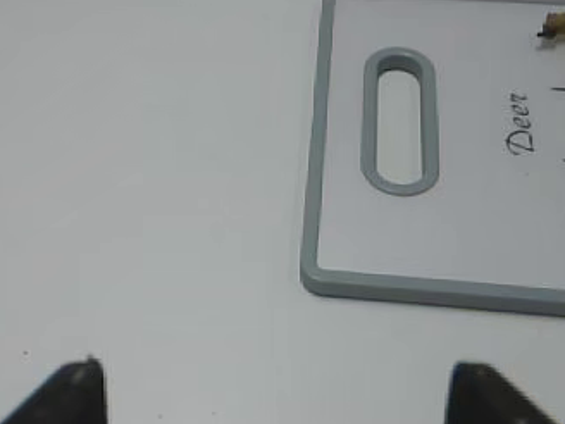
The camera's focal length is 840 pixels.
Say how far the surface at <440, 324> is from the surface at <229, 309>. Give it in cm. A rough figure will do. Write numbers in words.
Ten centimetres.

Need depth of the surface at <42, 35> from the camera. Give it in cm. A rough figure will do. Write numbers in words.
Fifty-two centimetres.

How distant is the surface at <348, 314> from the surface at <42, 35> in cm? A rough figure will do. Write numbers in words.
Twenty-seven centimetres.

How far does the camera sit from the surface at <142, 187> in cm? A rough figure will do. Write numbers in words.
Forty-four centimetres.

